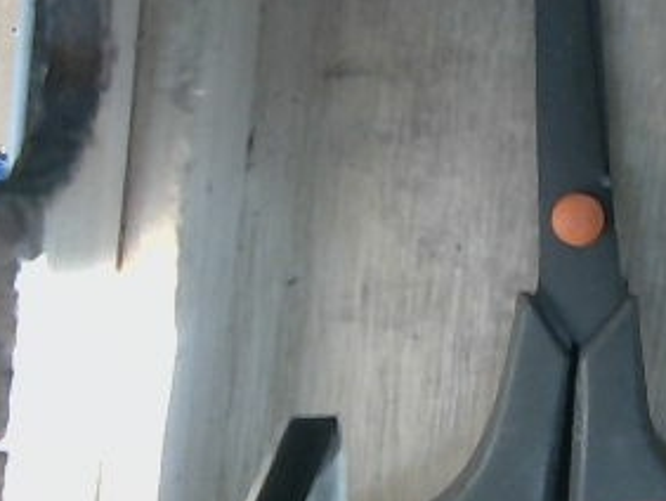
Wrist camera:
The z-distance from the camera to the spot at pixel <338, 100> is 213 millimeters.
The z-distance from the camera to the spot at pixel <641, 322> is 210 millimeters.
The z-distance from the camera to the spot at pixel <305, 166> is 216 millimeters.
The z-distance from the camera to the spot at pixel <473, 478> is 212 millimeters.
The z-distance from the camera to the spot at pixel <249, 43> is 207 millimeters.
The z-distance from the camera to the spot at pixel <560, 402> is 206 millimeters.
